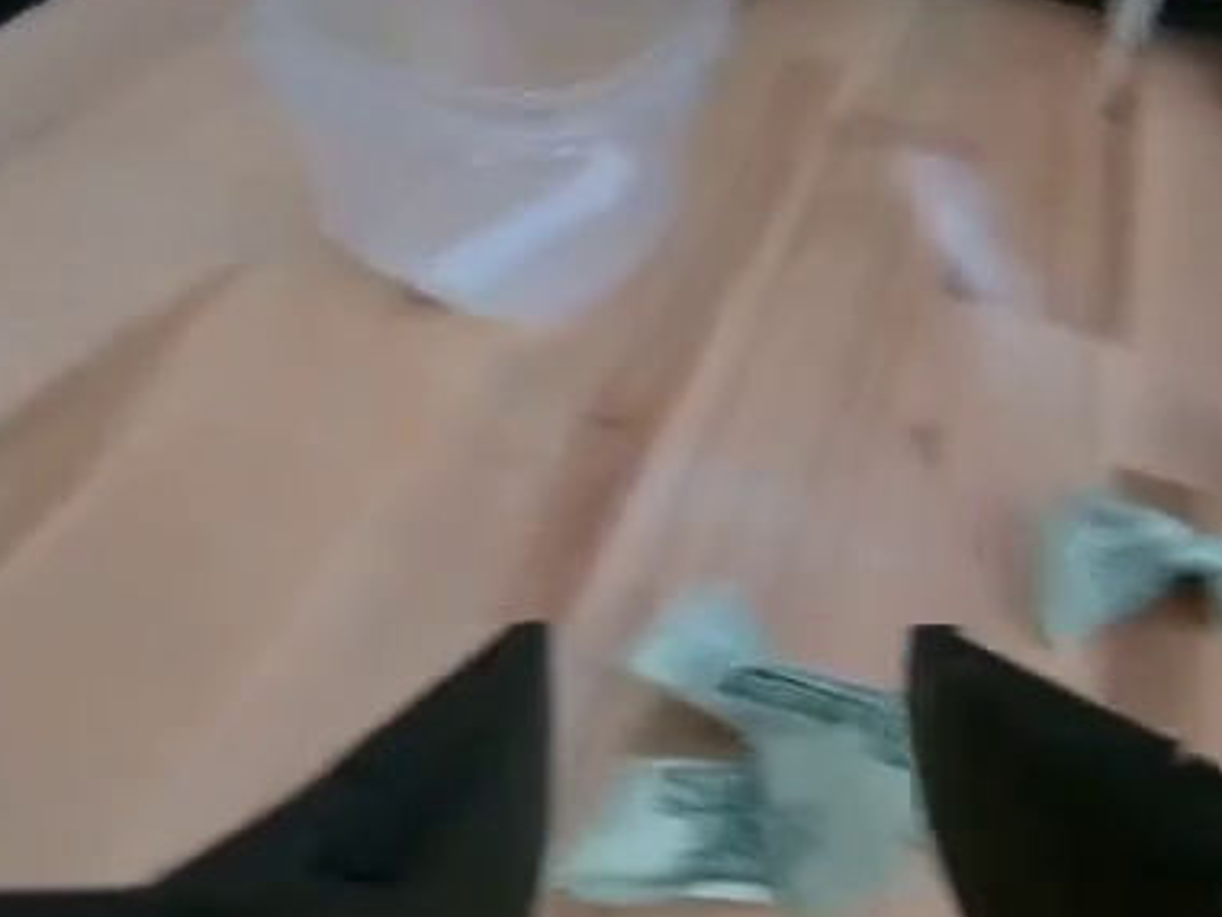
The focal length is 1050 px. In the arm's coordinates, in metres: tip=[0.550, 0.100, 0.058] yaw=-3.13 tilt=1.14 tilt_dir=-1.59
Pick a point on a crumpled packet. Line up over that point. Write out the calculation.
Crumpled packet: at (754, 780)
Spot straight below the gripper: (693, 892)
Error right in the picture ≈ 0.010 m
Error up in the picture ≈ 0.017 m
Picture right, in the arm's axes = (cos(yaw), sin(yaw)) = (cos(-3.13), sin(-3.13)) = (-1.000, -0.012)
Picture up, in the arm's axes = (-sin(yaw), cos(yaw)) = (0.012, -1.000)
Move = error right * picture right + error up * picture up = 0.010 * (-1.000, -0.012) + 0.017 * (0.012, -1.000) = (-0.010, -0.017) m
Goal = tip + move = (0.550, 0.100) + (-0.010, -0.017) = (0.540, 0.083) m
Distance to move = sqrt((-0.010)^2 + (-0.017)^2) = 0.01972 m
Lined up before moving (within 0.02 m)? 0.01972 < 0.02, so yes
